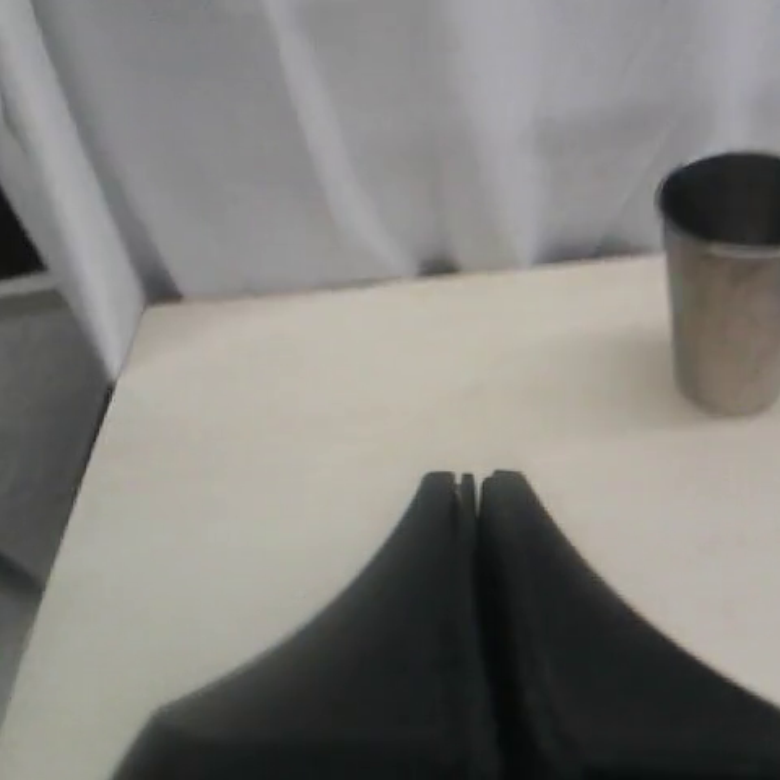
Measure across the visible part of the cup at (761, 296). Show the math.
Physical span ≈ 14.7 cm
Edges: (746, 152), (773, 403)
Apparent span = √((773 - 746)² + (403 - 152)²) = 252 px
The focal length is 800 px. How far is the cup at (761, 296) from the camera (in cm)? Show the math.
Depth = focal length × physical span / apparent span = 800 × 14.7 / 252 = 46.7 cm
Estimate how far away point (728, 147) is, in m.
0.533
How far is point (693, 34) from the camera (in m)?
0.475
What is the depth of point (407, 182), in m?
0.545
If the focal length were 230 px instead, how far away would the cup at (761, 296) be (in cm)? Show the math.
Depth = focal length × physical span / apparent span = 230 × 14.7 / 252 = 13.4 cm
